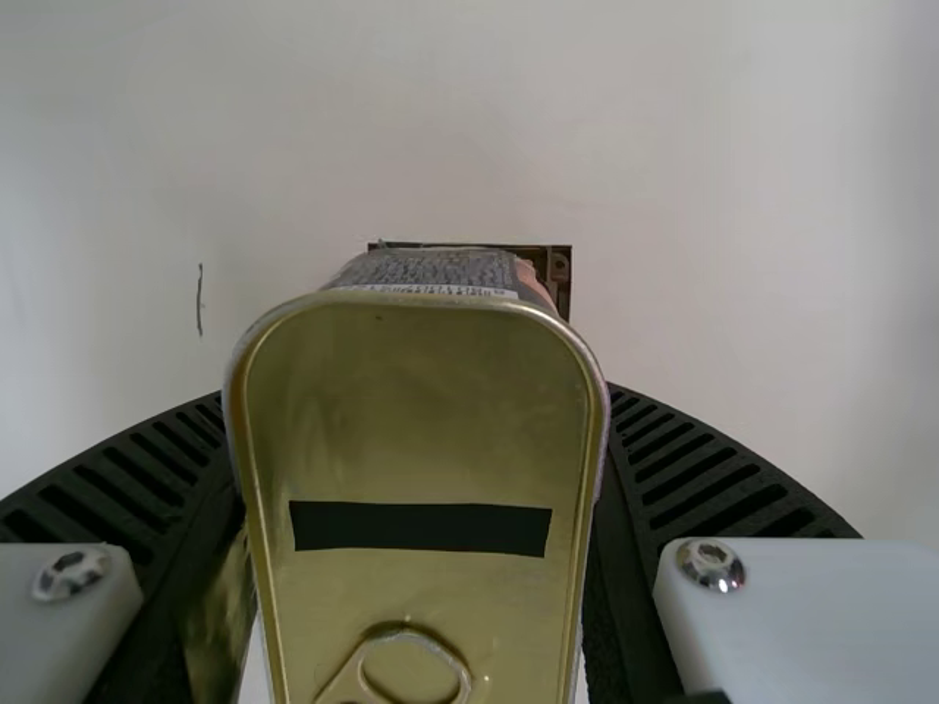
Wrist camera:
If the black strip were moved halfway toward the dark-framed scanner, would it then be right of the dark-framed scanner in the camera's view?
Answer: No
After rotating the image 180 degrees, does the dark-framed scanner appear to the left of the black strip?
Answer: Yes
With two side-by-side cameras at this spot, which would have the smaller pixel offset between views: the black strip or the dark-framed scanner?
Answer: The dark-framed scanner
